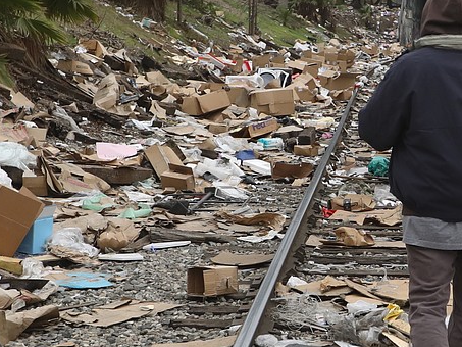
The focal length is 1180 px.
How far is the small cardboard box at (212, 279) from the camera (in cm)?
762.9
